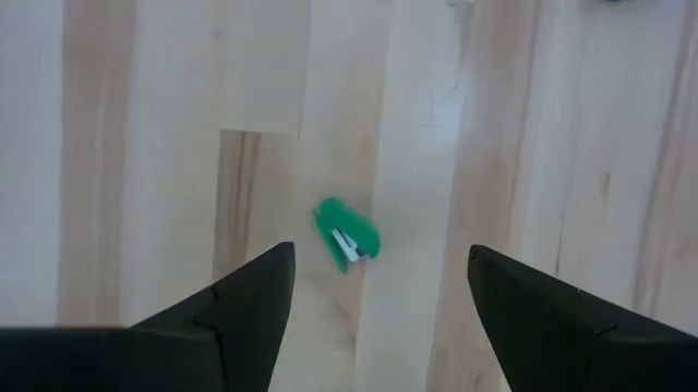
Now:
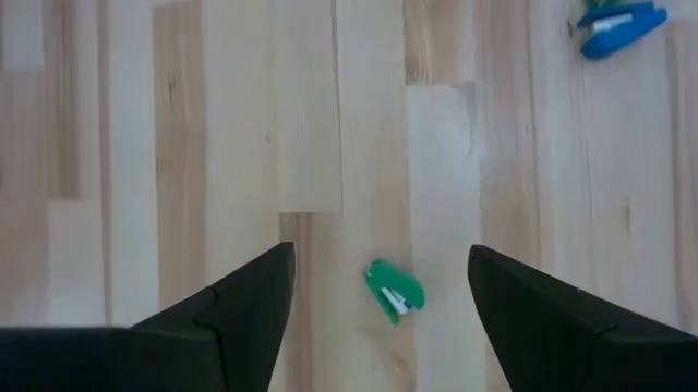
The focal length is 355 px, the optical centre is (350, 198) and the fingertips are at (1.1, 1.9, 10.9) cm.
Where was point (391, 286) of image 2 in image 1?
[343, 228]
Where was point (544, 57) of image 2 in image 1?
out of view
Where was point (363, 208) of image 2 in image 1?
[323, 136]
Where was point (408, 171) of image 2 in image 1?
[382, 99]
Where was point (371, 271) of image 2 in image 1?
[322, 209]
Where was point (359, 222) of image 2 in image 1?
[316, 152]
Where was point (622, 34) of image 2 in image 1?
out of view
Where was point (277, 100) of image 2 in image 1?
out of view
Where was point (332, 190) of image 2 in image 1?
[288, 109]
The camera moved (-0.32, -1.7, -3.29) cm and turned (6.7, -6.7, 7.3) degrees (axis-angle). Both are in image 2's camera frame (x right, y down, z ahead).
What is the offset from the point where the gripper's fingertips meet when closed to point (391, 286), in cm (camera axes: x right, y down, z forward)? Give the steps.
In image 1: (343, 228)
Lens distortion: small
Without the rotation = (343, 228) rotated by (-6.7, 6.7, -7.3) degrees = (391, 269)
Disparity in y = 269 − 286 = -17 px
Pixels from centre = 269 − 198 = 71 px
Depth = (focal length × move down − pixels from centre × move ahead) / disparity = (355 × (-1.7) − 71 × (-3.29)) / (-17) = (-603.5 − (-233.59)) / (-17) = -369.91 / (-17) = 21.8 cm
Right of the camera = (x − centre x) × depth / focal length = (391 − 350) × 21.8 / 355 = 2.5 cm
Down from the camera = (y − centre y) × depth / focal length = (286 − 198) × 21.8 / 355 = 5.4 cm
Offset = (right, down, depth) − fingertips = (2.5, 5.4, 21.8) − (1.1, 1.9, 10.9) = (1.4, 3.5, 10.9) cm
Is that point where the fingertips would close? no
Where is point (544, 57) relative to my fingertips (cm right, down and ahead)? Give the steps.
In image 1: out of view, so can't triangulate
Depth ≈ 21.9 cm
Right of the camera ≈ 12.1 cm
Down from the camera ≈ -8.8 cm
Offset = (right, down, depth) − fingertips = (12.1, -8.8, 21.9) − (1.1, 1.9, 10.9) = (11.0, -10.7, 11.0) cm
Is that point where the fingertips would close? no
